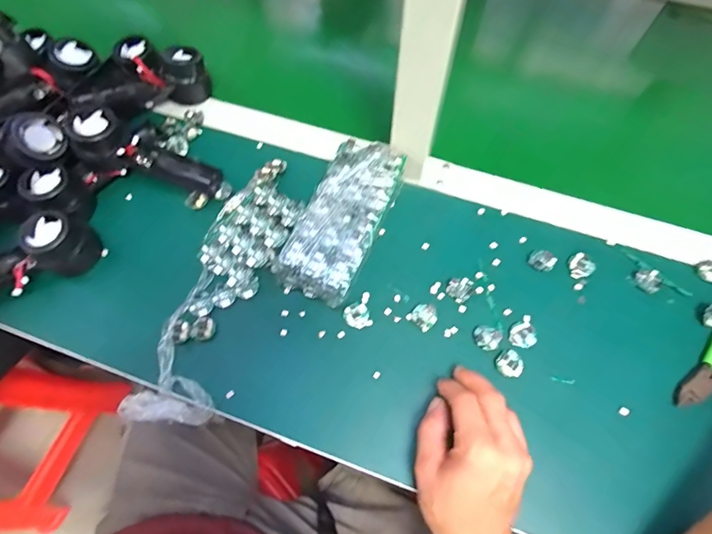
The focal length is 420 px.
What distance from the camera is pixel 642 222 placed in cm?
45.7

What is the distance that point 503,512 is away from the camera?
30.6 cm

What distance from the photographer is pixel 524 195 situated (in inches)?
18.61

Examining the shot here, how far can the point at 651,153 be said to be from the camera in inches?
34.30

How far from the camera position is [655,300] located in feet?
1.378

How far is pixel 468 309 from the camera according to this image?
41.8cm

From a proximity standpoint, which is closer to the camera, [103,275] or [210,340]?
[210,340]

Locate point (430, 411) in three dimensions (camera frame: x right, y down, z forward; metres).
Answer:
(0.065, 0.126, 0.362)

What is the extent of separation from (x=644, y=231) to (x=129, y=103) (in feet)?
1.962

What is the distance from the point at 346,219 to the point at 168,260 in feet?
0.836

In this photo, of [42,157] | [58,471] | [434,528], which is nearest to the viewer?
[434,528]

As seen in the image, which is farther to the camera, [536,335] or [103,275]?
[103,275]

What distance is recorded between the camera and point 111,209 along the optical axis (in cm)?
46.6

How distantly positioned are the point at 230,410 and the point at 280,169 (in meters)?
0.265

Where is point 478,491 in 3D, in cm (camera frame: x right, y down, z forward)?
(8.8, 16.2, 30.1)

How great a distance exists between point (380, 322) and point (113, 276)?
31.9cm

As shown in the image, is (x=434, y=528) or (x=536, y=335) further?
(x=536, y=335)

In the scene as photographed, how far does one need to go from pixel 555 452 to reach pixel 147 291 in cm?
48.0

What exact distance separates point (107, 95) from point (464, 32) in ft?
1.920

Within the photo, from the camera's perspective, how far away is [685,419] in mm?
367

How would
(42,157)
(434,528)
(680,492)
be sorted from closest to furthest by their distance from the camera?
(434,528), (680,492), (42,157)

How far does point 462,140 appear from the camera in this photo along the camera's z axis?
3.149ft

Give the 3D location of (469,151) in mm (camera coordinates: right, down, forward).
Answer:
(263, -269, 967)
